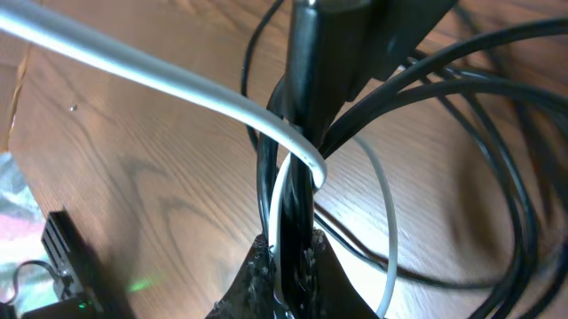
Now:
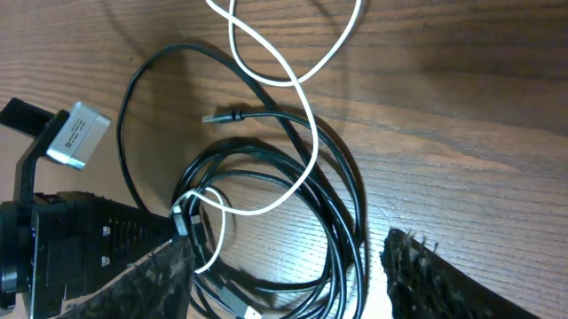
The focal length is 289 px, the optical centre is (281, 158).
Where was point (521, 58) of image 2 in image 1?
out of view
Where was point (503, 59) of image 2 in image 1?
out of view
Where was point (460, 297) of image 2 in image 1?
on the gripper
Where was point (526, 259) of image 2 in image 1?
out of view
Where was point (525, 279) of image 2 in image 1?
out of view
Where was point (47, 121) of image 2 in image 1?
moved
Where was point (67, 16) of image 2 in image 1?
out of view
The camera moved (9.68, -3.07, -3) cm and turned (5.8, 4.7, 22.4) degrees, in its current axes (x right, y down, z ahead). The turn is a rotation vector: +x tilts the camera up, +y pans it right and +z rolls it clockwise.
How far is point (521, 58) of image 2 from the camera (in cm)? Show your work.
In image 1: out of view, so can't triangulate
Depth by eye ≈ 14.8 cm
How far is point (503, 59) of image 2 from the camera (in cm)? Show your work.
In image 1: out of view, so can't triangulate
Depth by eye ≈ 15.1 cm
